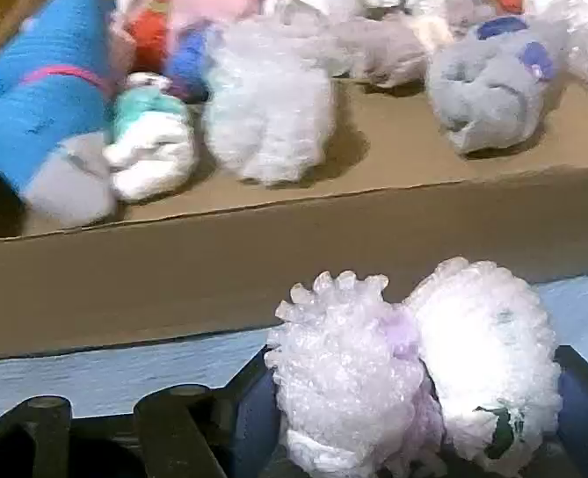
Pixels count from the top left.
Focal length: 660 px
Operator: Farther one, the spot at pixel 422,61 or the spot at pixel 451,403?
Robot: The spot at pixel 422,61 is more distant.
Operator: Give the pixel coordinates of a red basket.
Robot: I'd need a view that shows the red basket, and this one doesn't.
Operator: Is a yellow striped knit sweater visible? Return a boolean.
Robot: False
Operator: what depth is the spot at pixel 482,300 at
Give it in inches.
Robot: Roughly 5.0 inches.
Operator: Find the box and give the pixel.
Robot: 339,248
